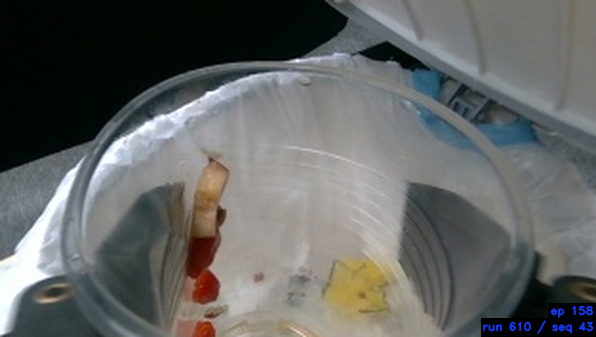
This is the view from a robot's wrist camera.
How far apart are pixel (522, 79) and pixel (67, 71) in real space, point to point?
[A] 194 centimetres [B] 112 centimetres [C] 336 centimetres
B
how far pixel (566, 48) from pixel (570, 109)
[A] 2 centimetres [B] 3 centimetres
B
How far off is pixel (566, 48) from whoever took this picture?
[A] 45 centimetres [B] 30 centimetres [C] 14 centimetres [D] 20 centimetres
C
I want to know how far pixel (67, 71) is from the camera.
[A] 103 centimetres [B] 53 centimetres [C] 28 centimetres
A
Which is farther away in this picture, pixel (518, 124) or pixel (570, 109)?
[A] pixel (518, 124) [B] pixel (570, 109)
A
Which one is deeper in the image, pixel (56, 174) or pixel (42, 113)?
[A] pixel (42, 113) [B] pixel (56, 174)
B
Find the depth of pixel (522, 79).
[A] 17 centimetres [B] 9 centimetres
A
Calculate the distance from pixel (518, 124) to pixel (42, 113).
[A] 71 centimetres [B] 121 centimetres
B
